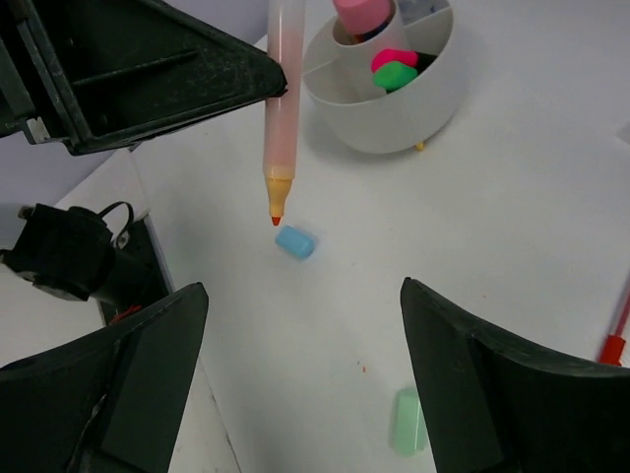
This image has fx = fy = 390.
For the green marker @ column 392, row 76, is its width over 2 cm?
yes
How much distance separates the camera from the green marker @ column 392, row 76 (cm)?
about 30.7 cm
